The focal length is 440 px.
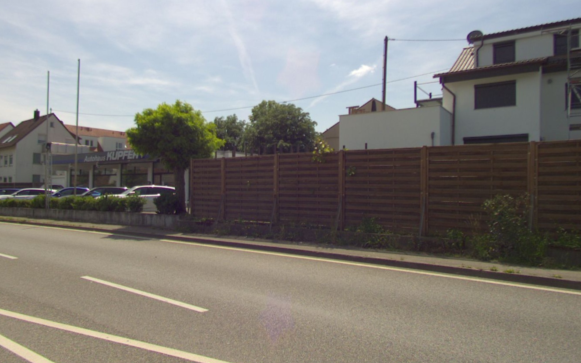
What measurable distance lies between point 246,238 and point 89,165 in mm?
28979

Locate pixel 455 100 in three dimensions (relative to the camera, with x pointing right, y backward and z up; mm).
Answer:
(8097, -22853, 3945)

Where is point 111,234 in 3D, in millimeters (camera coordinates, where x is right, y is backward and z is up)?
(-5717, -13413, -1641)

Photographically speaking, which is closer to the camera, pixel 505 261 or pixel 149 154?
pixel 505 261

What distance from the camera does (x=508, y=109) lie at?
2171 cm

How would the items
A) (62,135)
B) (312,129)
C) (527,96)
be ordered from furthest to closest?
1. (62,135)
2. (312,129)
3. (527,96)

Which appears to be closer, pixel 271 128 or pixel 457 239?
pixel 457 239

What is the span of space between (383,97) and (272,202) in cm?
1988

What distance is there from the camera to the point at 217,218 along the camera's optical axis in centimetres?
1231

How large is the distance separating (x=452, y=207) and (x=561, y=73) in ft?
57.0

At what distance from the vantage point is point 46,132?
5538cm

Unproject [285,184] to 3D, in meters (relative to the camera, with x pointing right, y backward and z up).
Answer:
(-0.15, -11.37, -0.08)

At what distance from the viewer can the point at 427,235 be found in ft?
30.5

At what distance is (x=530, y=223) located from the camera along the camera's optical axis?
8.40 m

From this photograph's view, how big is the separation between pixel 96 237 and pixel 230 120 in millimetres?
49691

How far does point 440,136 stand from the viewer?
2085 centimetres

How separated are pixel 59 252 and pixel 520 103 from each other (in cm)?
2039

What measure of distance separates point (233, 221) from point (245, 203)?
66 cm

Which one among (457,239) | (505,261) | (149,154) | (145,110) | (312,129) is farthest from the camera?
(312,129)

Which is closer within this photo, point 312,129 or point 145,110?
point 145,110

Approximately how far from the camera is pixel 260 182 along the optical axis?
11749mm

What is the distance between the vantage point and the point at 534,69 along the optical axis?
20.7m

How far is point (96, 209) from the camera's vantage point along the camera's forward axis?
16.7 meters
